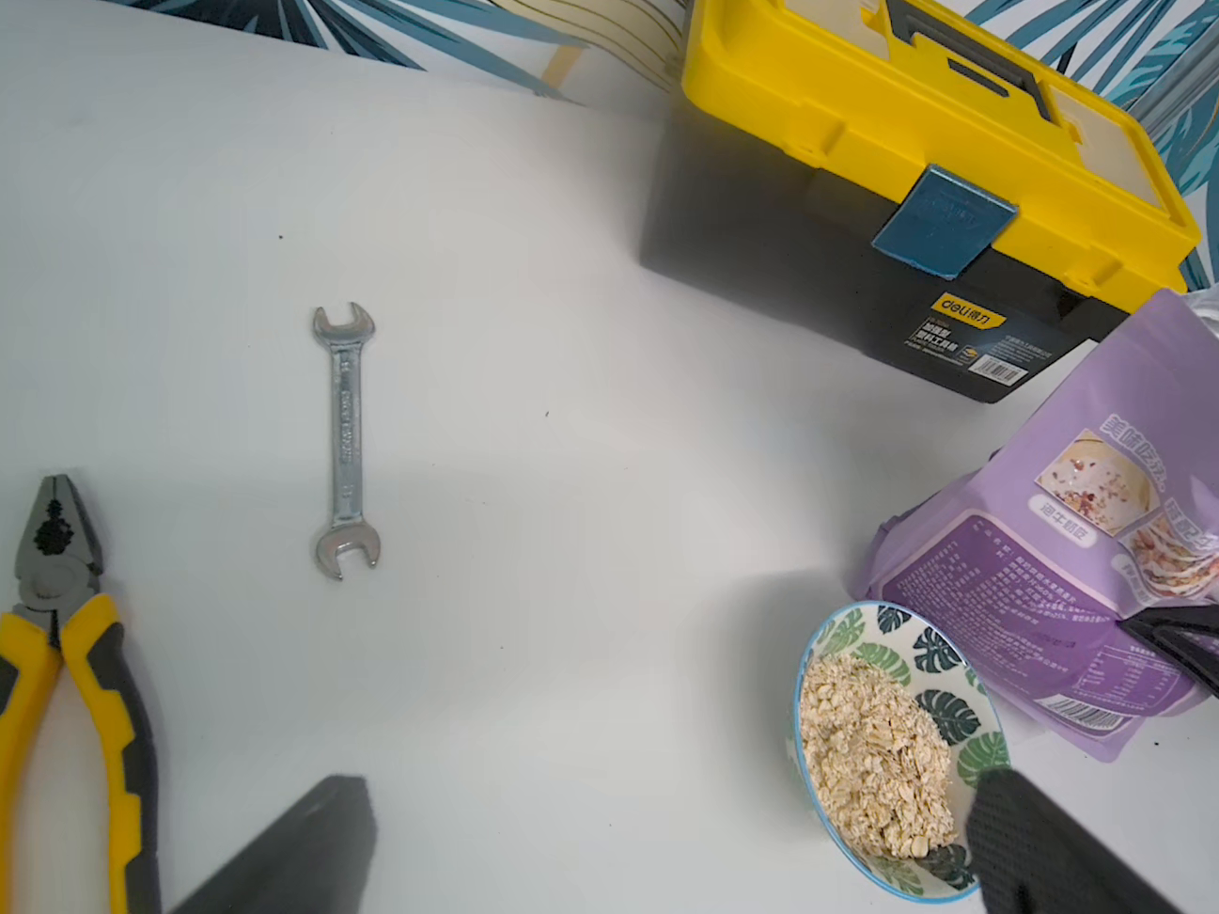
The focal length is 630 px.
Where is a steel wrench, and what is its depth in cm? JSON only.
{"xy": [346, 533], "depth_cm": 29.7}
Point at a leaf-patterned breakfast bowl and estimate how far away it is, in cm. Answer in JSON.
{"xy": [879, 632], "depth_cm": 33.2}
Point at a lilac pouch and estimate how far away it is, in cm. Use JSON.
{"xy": [1148, 498], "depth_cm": 26.4}
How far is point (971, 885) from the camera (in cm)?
27.2
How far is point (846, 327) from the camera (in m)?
0.491
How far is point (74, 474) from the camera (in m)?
0.271
